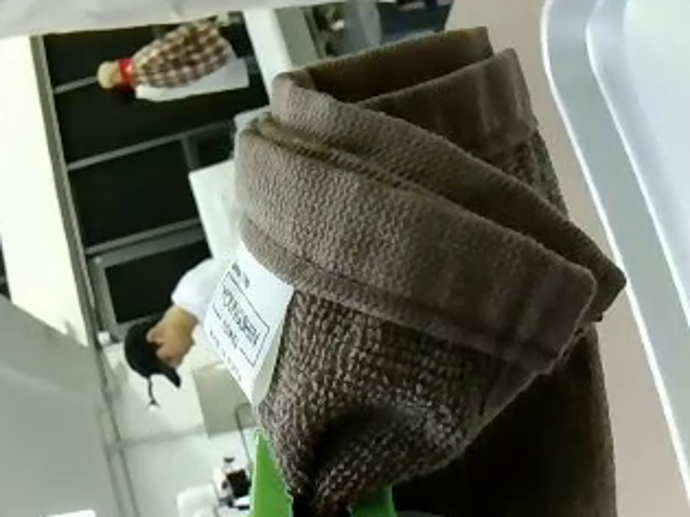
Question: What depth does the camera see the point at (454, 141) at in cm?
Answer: approximately 13.3 centimeters

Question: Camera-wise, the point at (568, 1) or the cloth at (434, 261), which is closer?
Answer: the cloth at (434, 261)

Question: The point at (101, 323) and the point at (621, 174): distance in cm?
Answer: approximately 578.8 centimeters

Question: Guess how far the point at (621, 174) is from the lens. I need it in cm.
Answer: approximately 46.4 centimeters

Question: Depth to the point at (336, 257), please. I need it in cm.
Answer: approximately 11.3 centimeters

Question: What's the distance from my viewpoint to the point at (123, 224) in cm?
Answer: approximately 611.0 centimeters

